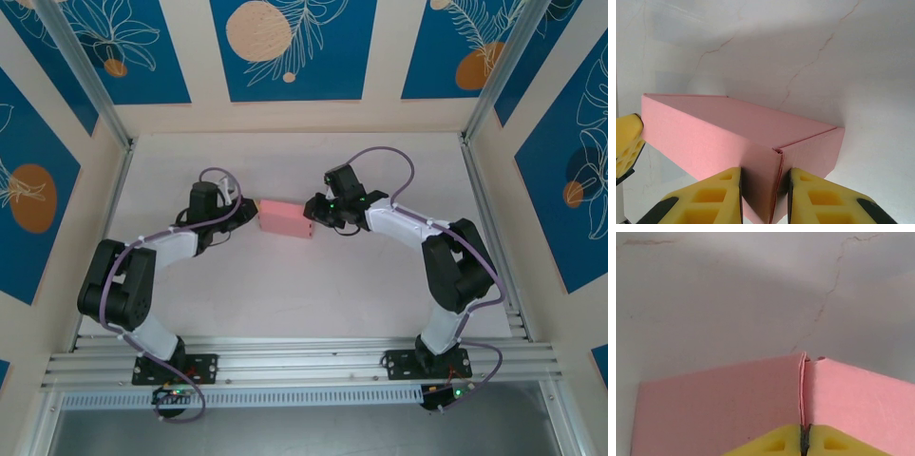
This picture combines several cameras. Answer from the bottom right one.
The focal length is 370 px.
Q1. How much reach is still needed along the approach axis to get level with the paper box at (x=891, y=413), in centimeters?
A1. Around 3.5 cm.

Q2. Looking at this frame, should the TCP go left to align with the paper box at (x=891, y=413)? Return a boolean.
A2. False

